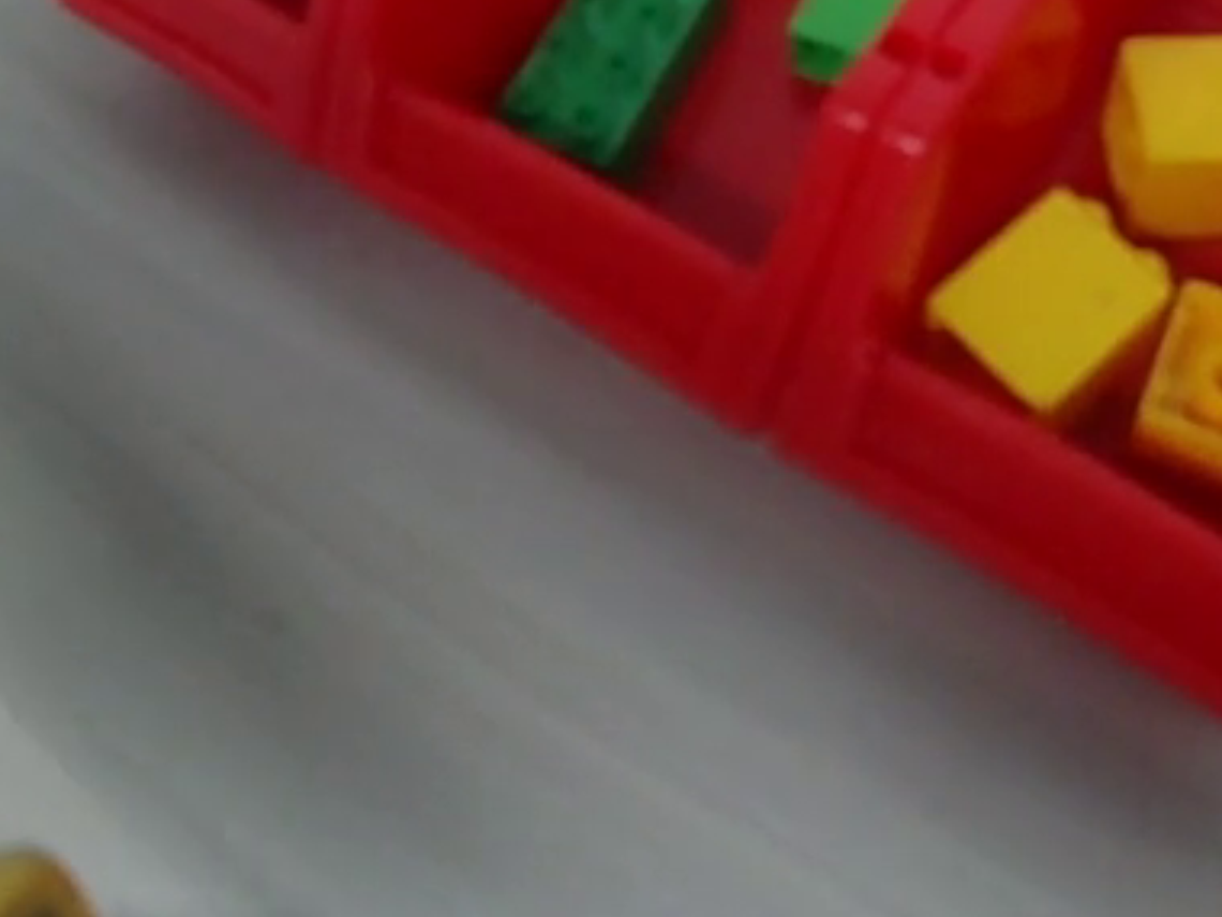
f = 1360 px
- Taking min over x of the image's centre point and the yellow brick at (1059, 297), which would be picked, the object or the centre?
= the centre
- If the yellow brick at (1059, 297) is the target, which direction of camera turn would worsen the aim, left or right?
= left
